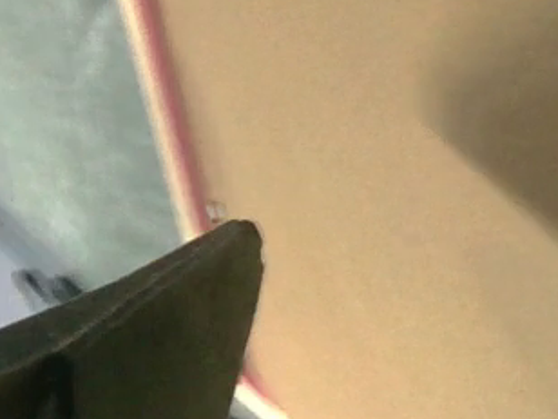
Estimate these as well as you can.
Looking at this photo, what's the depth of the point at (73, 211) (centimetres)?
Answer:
67 cm from the camera.
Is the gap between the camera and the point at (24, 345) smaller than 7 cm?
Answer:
No
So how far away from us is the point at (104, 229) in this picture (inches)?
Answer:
The point at (104, 229) sits about 25 in away.
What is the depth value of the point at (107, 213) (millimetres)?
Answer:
I'd say 603 mm.
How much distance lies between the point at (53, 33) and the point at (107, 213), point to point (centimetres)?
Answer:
~13 cm
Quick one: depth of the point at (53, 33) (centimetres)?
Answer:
Approximately 53 cm.
